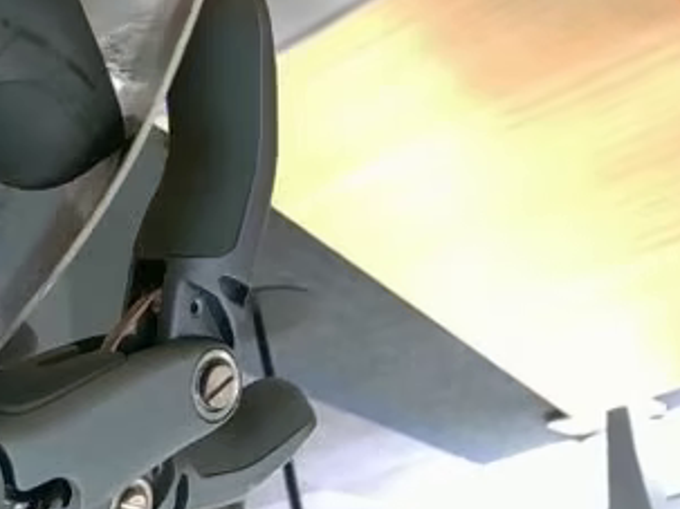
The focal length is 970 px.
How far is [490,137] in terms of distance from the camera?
0.31 meters

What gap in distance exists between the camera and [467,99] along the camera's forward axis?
29.1 centimetres

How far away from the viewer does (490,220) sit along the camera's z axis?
36.2cm

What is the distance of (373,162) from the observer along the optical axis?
0.31 meters

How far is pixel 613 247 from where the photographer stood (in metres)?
0.41

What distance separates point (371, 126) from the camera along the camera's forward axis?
0.29 metres

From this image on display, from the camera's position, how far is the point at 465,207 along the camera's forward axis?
1.141 ft

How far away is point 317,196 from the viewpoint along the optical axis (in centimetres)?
31.6
